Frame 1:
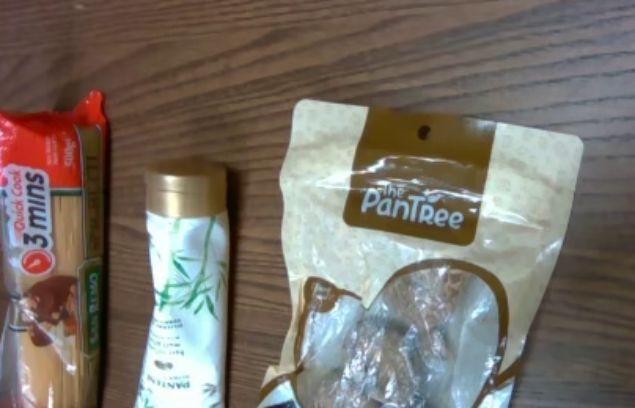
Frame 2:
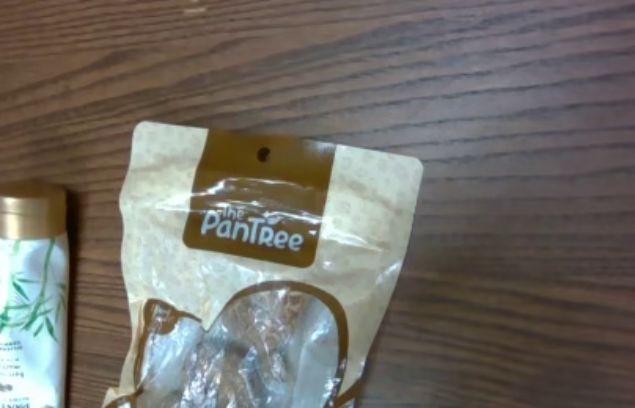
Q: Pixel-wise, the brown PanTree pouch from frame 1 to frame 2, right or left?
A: left
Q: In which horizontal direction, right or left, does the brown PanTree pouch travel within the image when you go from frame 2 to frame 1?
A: right
